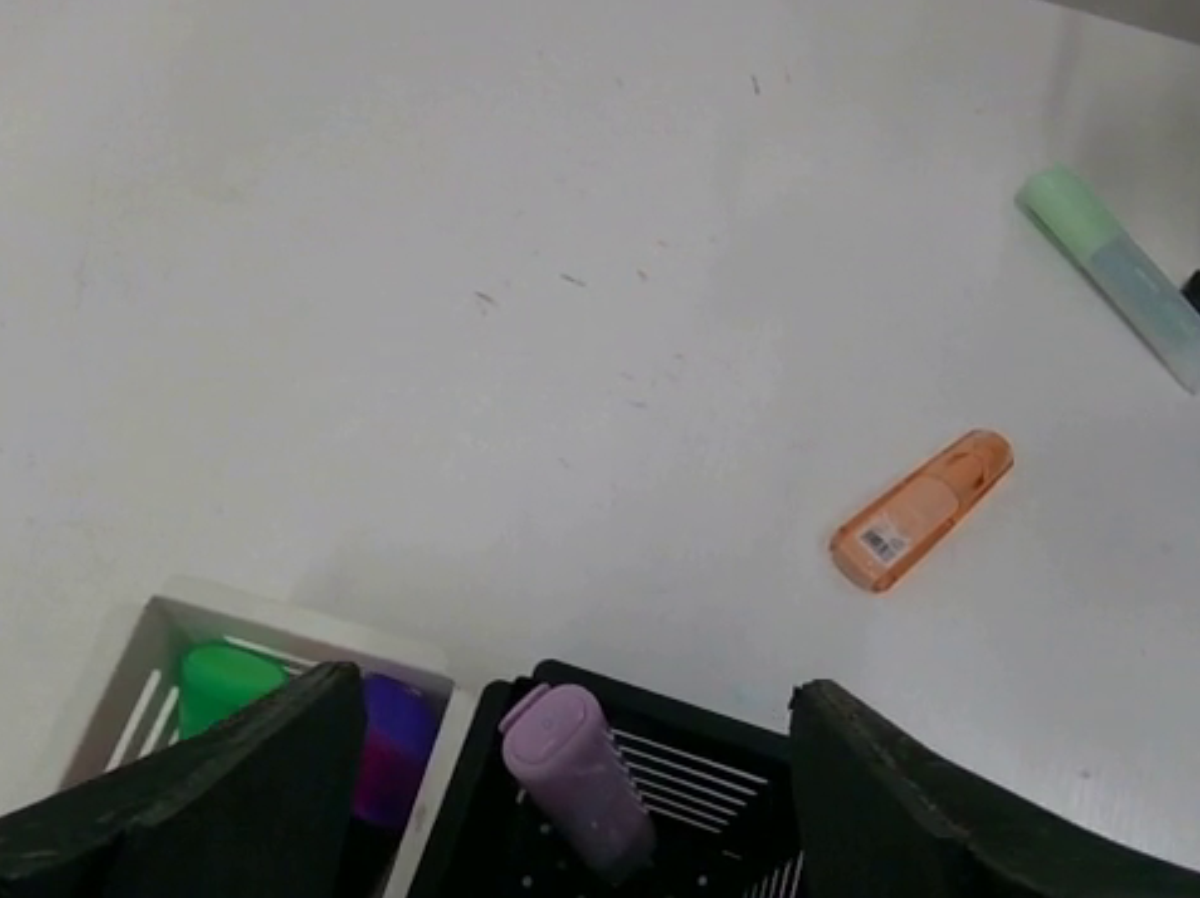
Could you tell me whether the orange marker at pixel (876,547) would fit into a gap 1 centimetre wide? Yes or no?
no
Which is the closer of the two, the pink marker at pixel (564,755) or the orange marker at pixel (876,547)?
the pink marker
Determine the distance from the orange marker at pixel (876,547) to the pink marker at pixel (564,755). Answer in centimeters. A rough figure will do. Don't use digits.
eighteen centimetres
